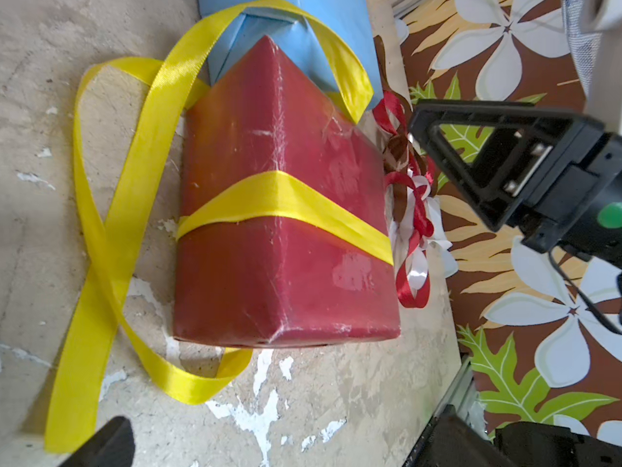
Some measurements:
**Which horizontal and vertical shift centers the end effector on the yellow ribbon at (x=265, y=204) in m? Reply in plain English.**
Go 0.010m to the left and 0.041m up.

**Looking down the gripper's axis, how far ahead of the tips is the yellow ribbon at (x=265, y=204) in m? Reply in plain English.**
0.071m.

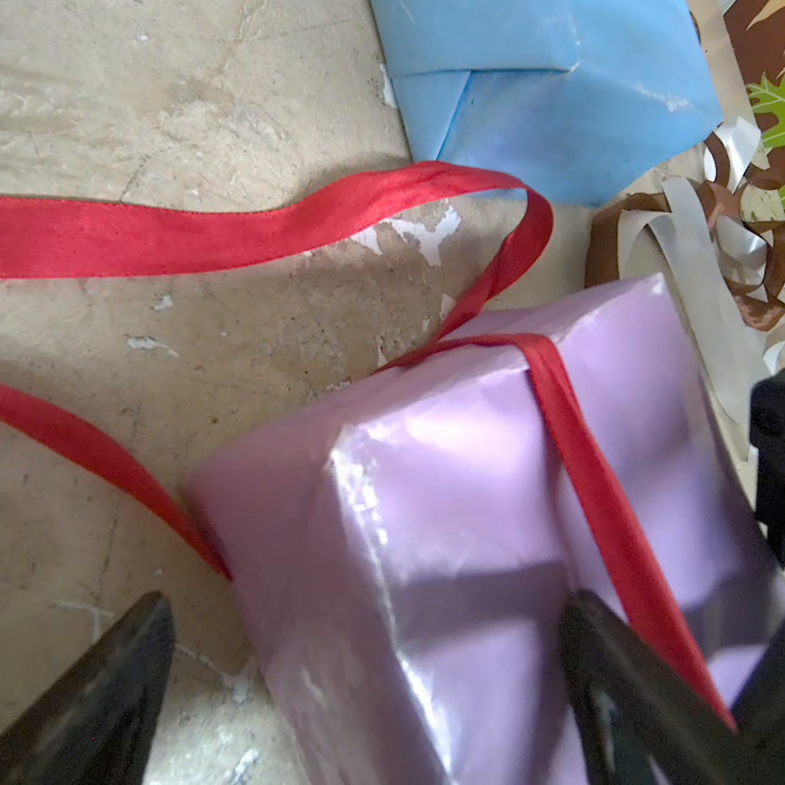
**Which horizontal and vertical shift centers the end effector on the lilac gift box at (x=471, y=518) in m? Reply in plain English.**
Go 0.018m to the right and 0.021m up.

**Looking down the gripper's axis, how far ahead of the tips is the loose red ribbon at (x=59, y=233) in m? Reply in plain English.**
0.062m.

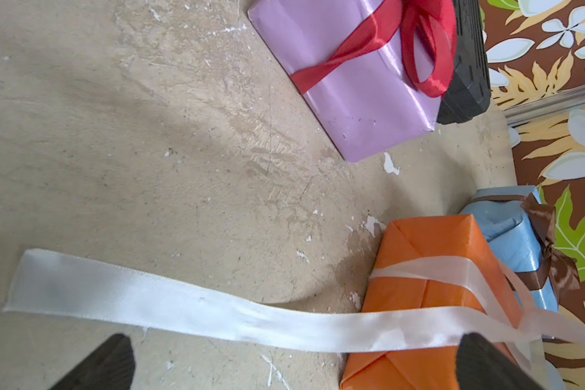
**Looking down the gripper's axis, how far ahead of the tips is the flat white satin ribbon at (x=187, y=309) in m? Reply in plain English.**
0.053m.

